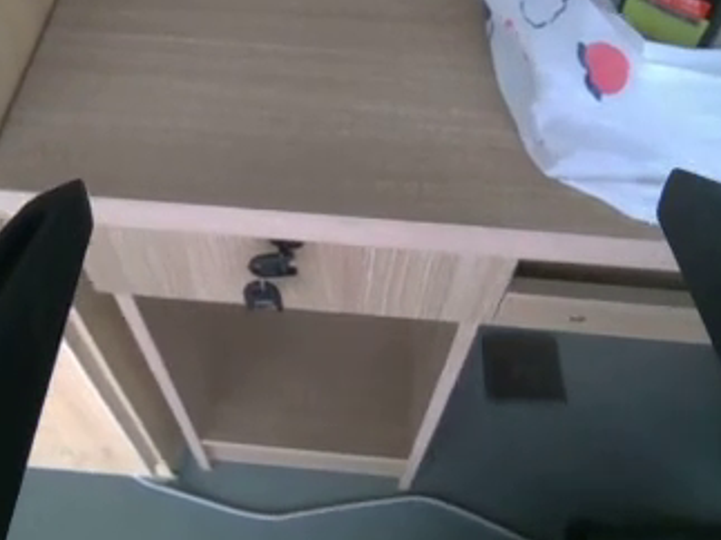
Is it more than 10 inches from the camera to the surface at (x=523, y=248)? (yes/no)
yes
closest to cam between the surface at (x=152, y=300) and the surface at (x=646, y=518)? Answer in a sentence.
Measured from the camera, the closer of the surface at (x=152, y=300) and the surface at (x=646, y=518) is the surface at (x=152, y=300).
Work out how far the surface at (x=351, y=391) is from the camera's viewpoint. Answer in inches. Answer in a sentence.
Along the camera's viewing axis, the surface at (x=351, y=391) is 39 inches out.
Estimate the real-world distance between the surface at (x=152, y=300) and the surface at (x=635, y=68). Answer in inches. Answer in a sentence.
The surface at (x=152, y=300) and the surface at (x=635, y=68) are 17 inches apart.
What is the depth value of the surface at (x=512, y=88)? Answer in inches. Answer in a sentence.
From the lens, the surface at (x=512, y=88) is about 17 inches away.
